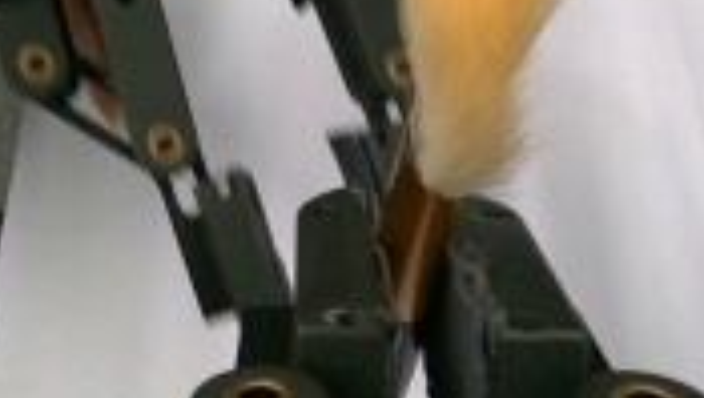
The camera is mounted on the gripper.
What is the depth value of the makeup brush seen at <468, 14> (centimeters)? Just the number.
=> 7.3
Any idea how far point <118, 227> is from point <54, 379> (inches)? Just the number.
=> 2.3
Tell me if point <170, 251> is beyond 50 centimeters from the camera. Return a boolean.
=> false
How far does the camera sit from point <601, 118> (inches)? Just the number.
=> 12.8
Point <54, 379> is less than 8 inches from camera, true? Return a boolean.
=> false
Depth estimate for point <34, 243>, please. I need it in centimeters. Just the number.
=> 31.1
